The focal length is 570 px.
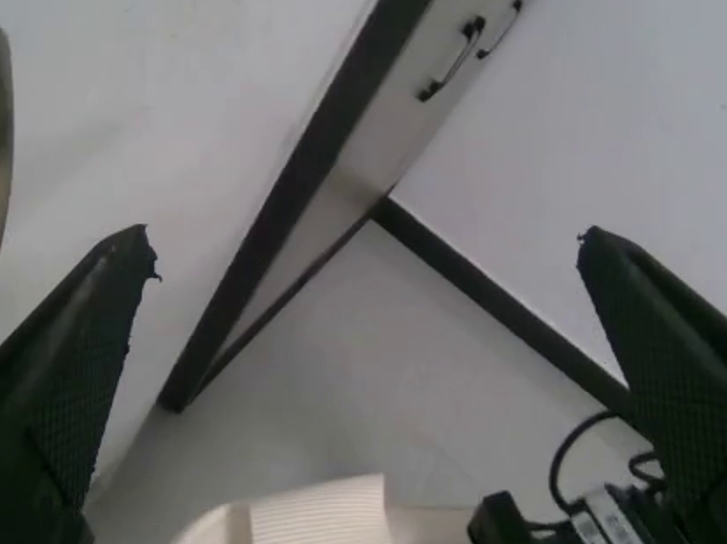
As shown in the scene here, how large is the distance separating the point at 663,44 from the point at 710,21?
8.5 centimetres

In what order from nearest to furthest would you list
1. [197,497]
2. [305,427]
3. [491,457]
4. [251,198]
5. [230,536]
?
1. [230,536]
2. [251,198]
3. [197,497]
4. [305,427]
5. [491,457]

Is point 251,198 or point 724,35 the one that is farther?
point 724,35

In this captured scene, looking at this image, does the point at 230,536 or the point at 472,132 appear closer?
the point at 230,536

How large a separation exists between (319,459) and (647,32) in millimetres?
1046

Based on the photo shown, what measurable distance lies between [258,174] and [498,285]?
1.201 m

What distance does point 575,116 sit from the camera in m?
1.282

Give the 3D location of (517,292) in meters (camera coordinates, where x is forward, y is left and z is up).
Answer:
(1.531, -0.403, -0.054)

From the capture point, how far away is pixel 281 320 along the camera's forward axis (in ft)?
3.601

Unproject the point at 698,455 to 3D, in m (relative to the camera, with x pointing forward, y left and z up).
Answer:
(0.093, -0.053, -0.029)

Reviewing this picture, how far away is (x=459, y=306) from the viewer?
150.1 centimetres

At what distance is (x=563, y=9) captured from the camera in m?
1.192

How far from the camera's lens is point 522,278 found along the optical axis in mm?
1510

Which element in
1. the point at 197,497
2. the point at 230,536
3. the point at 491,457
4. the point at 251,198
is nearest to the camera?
the point at 230,536

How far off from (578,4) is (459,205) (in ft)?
1.689

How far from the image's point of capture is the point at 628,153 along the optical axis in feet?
4.221

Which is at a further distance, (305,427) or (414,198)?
(414,198)

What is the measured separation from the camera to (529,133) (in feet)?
4.356

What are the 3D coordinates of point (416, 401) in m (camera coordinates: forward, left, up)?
(1.183, -0.106, -0.265)

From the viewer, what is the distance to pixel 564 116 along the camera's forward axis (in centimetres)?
128.8

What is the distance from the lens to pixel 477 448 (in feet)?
3.956

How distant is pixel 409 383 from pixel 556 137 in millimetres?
648

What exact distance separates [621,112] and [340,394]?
84.5 centimetres
